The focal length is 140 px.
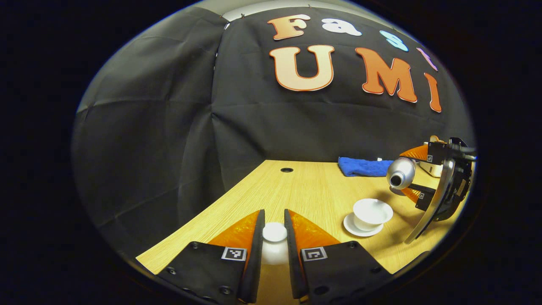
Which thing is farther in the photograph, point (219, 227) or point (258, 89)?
point (258, 89)

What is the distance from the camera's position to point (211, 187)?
0.666 m

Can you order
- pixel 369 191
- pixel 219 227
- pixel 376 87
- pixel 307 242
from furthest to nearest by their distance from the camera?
pixel 376 87 → pixel 369 191 → pixel 219 227 → pixel 307 242

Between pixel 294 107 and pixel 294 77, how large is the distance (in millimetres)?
175

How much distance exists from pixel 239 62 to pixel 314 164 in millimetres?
749

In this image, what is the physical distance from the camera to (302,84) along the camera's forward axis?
1.811ft

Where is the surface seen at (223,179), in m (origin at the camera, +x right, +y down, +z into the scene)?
(-0.286, 0.167, 0.767)

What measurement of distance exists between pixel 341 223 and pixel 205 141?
0.670m

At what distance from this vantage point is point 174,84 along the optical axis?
375 millimetres

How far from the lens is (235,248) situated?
62mm

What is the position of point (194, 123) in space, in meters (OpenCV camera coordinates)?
(-0.354, -0.164, 0.540)

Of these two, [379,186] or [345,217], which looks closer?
[345,217]

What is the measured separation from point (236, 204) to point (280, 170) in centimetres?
30.1

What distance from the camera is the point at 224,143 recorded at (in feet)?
2.302

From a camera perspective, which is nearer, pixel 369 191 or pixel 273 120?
pixel 369 191

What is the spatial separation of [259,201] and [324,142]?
447 millimetres

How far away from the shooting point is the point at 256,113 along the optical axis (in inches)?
25.40

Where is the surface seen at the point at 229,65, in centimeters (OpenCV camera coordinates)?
(-24.3, -59.2, 59.3)

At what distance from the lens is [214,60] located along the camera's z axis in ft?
1.849

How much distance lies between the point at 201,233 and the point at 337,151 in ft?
2.091

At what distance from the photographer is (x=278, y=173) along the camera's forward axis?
0.535 m

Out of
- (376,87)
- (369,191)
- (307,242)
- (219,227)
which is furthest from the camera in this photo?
(376,87)

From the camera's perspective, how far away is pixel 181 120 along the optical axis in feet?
1.526
